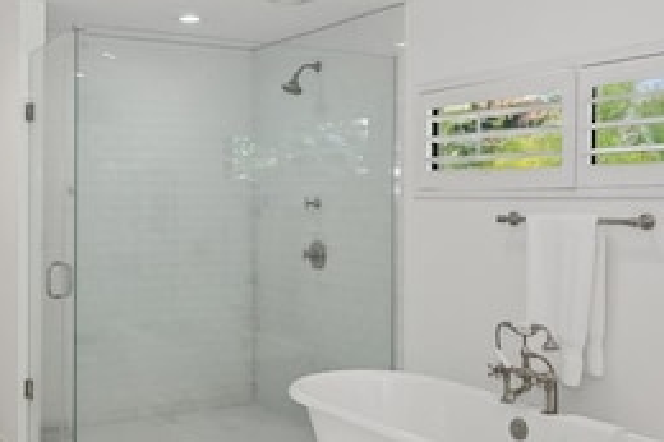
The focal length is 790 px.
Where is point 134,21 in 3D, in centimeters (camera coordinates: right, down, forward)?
(-110, -111, 426)

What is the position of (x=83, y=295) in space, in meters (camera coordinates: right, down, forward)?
(-1.15, 0.34, 3.52)

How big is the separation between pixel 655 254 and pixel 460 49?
4.08 feet

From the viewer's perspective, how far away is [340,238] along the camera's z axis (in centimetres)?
418

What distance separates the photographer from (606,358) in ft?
10.6

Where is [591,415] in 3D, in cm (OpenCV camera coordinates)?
(95, 74, 328)

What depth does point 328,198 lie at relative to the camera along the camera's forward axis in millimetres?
4205

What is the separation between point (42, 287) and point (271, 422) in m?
1.39

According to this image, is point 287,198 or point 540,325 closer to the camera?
point 540,325

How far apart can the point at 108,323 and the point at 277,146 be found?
4.26ft

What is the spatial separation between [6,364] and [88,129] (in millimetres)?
1391

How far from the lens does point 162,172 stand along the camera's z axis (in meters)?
3.80

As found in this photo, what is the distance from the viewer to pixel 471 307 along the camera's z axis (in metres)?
3.69

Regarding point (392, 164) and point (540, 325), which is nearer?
point (540, 325)

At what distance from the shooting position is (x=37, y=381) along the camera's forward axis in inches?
149

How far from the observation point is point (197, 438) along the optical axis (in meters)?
3.94

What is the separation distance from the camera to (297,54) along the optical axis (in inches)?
171

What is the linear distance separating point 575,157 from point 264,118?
1594 mm

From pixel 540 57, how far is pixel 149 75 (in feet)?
5.67

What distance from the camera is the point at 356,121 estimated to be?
415 centimetres
